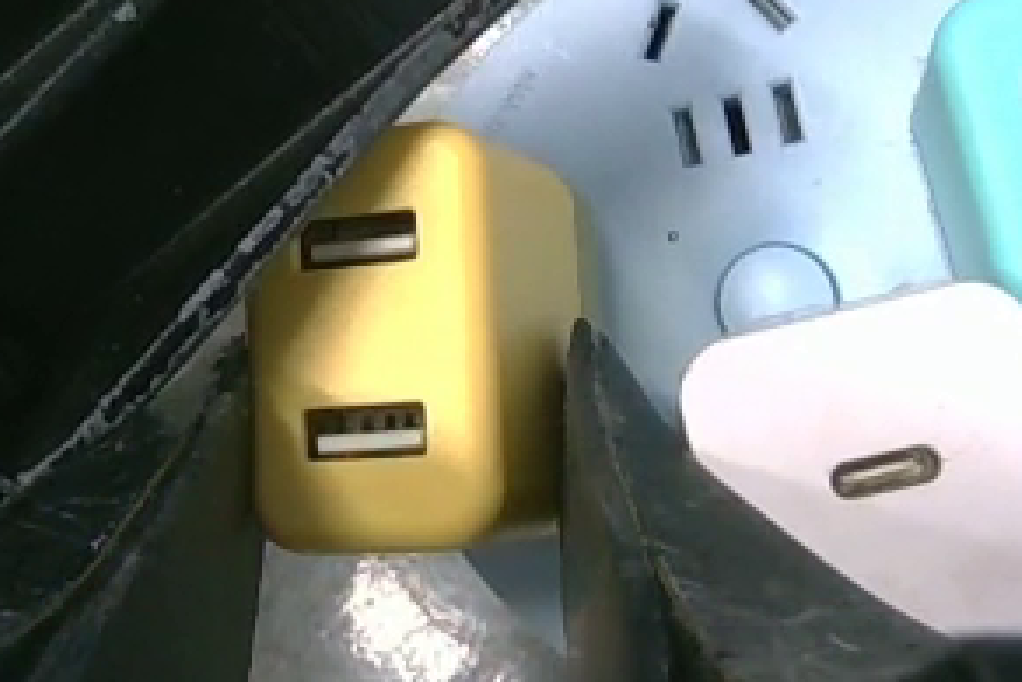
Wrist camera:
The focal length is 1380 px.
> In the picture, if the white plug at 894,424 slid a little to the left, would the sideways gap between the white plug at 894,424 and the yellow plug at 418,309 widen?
no
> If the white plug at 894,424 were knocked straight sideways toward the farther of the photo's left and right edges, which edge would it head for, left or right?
left
